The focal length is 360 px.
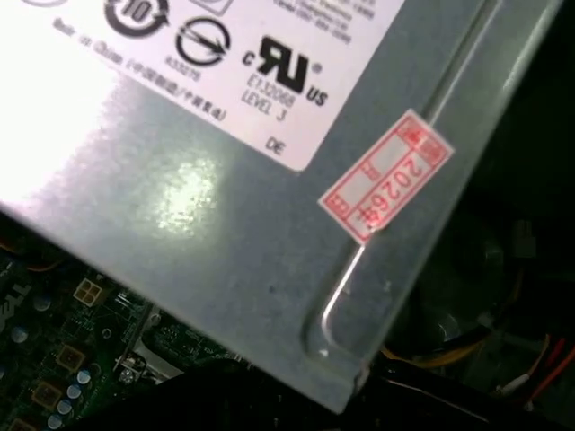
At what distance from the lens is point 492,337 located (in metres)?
0.186

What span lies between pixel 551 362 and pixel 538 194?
0.073 m

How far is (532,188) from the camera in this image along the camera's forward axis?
16.1cm

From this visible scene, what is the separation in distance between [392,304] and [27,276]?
0.638 feet

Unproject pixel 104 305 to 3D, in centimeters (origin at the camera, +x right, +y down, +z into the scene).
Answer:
(-8.9, 4.1, 17.3)

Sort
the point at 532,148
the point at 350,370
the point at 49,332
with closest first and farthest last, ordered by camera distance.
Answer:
the point at 350,370 → the point at 532,148 → the point at 49,332

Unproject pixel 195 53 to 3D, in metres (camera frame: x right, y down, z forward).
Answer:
(-0.010, -0.019, 0.039)

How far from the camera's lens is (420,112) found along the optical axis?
0.131ft

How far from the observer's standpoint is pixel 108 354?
170 mm

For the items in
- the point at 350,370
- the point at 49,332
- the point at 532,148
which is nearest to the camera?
the point at 350,370

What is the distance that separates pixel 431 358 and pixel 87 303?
15.0 cm

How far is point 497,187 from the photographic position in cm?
17.6

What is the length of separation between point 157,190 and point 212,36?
0.060 ft

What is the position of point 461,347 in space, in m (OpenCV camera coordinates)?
(0.065, 0.046, 0.130)

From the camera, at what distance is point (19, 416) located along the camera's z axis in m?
0.164

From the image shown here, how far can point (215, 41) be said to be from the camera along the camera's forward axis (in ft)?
0.129

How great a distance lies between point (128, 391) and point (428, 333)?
15.5 cm

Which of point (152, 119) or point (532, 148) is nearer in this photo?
point (152, 119)

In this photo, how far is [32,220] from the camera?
0.120 ft

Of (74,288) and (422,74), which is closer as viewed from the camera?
(422,74)

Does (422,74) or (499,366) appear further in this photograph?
(499,366)

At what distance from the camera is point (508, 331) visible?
0.605 ft

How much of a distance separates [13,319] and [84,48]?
0.602 feet
